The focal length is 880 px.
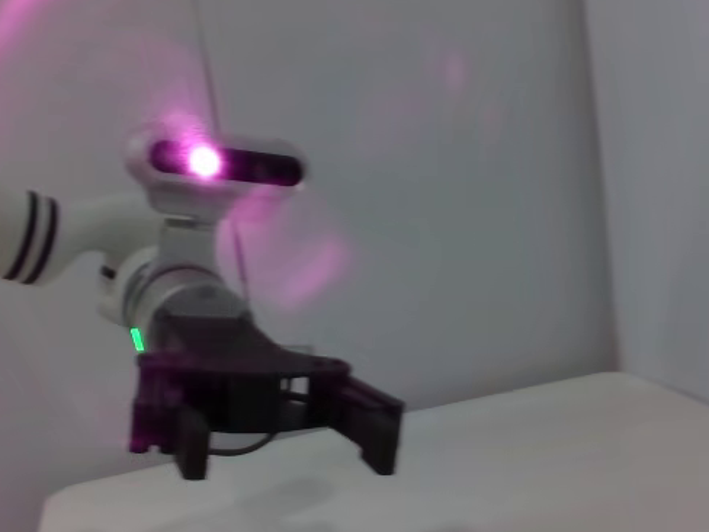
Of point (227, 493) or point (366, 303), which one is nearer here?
point (227, 493)

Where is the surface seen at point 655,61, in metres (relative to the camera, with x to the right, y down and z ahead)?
(0.274, -0.186, 0.815)

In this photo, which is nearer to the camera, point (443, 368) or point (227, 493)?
point (227, 493)

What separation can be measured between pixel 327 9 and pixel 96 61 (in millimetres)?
224

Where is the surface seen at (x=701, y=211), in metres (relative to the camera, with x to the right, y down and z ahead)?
(0.305, -0.048, 0.789)

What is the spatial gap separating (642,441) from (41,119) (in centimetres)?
60.0

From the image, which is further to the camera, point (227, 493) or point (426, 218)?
point (426, 218)

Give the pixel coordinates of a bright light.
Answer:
[209,163]

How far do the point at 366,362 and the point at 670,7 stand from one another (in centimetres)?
43.4

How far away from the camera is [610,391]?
0.887m

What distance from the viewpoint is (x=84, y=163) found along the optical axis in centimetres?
81.3

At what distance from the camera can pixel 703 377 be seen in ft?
2.716

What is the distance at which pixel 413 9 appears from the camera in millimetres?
881

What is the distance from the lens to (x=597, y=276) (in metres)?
0.962

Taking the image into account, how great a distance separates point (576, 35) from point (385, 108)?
0.220m

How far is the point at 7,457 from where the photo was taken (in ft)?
2.731

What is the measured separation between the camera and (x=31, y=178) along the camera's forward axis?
804 mm

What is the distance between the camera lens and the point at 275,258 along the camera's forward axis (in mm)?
870
